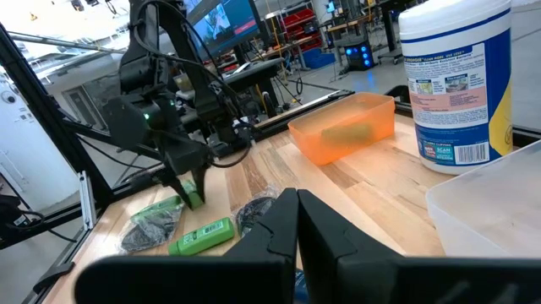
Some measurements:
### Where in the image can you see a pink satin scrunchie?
Not in frame.

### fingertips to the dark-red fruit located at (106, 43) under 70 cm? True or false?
Not in the image.

